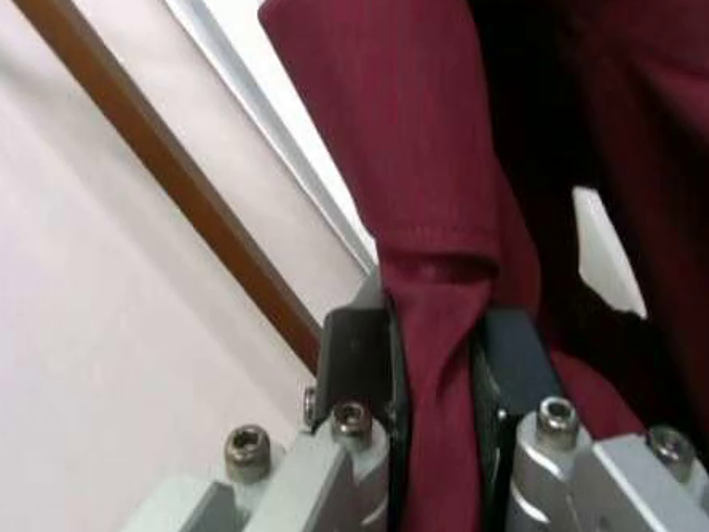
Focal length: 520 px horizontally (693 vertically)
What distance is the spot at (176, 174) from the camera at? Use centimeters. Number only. 63.3
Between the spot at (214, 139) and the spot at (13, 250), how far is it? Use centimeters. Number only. 41.8
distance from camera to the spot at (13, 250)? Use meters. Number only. 0.582
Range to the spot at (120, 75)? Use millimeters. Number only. 620
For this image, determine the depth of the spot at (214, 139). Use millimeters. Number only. 947
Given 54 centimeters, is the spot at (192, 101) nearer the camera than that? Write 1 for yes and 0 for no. 0
